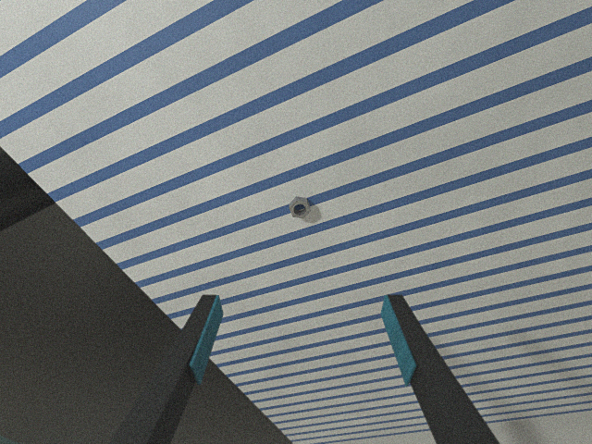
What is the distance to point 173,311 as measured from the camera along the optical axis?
287 mm

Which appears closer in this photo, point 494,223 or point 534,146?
point 534,146

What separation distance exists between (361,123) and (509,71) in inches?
3.82

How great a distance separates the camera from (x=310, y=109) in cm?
17.3

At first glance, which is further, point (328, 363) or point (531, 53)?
point (328, 363)

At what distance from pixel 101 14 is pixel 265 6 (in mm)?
100

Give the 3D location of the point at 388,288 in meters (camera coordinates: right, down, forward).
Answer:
(0.099, 0.071, 0.261)

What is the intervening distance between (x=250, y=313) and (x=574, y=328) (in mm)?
384

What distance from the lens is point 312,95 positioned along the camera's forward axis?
0.168m

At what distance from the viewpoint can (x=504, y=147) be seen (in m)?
0.184

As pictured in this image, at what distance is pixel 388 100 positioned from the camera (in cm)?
16.9

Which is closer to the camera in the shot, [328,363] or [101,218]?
[101,218]

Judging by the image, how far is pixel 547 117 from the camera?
0.566ft

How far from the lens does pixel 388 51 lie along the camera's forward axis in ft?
0.508

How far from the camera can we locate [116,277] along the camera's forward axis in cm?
150.7

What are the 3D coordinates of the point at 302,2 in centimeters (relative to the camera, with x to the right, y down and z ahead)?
(0.4, -12.9, 14.4)

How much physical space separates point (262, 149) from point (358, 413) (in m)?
0.460
